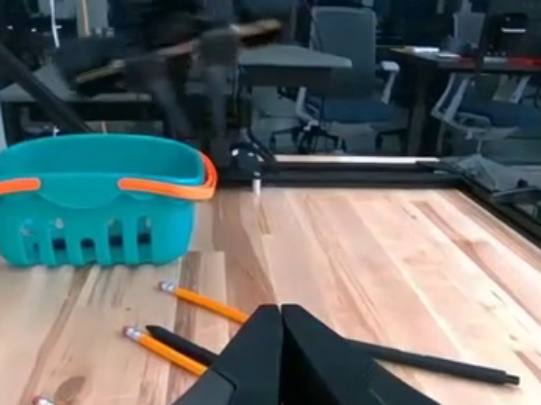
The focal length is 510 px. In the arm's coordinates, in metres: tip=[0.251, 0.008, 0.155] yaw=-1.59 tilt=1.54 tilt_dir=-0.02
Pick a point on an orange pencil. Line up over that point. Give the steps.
Orange pencil: at (183, 293)
Going straight down, the gripper lands: below the picture
Gap right in the picture ≈ -0.050 m
Gap up in the picture ≈ 0.311 m
Picture right, in the arm's axes = (cos(yaw), sin(yaw)) = (cos(-1.59), sin(-1.59)) = (-0.019, -1.000)
Picture up, in the arm's axes = (-sin(yaw), cos(yaw)) = (1.000, -0.019)
Move = gap right · picture right + gap up · picture up = -0.050 · (-0.019, -1.000) + 0.311 · (1.000, -0.019) = (0.312, 0.044) m
New position = tip + move = (0.251, 0.008) + (0.312, 0.044) = (0.563, 0.052) m
Length of the move = √(0.312² + 0.044²) = 0.315 m
Lined up already (within 0.02 m)? 0.315 ≥ 0.02, so no
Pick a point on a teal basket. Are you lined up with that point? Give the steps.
Teal basket: at (86, 197)
Going straight down, the gripper lands: below the picture
Gap right in the picture ≈ -0.138 m
Gap up in the picture ≈ 0.336 m
Picture right, in the arm's axes = (cos(yaw), sin(yaw)) = (cos(-1.59), sin(-1.59)) = (-0.019, -1.000)
Picture up, in the arm's axes = (-sin(yaw), cos(yaw)) = (1.000, -0.019)
Move = gap right · picture right + gap up · picture up = -0.138 · (-0.019, -1.000) + 0.336 · (1.000, -0.019) = (0.339, 0.132) m
New position = tip + move = (0.251, 0.008) + (0.339, 0.132) = (0.590, 0.140) m
Length of the move = √(0.339² + 0.132²) = 0.364 m
Lined up (within 0.02 m)? 0.364 ≥ 0.02, so no
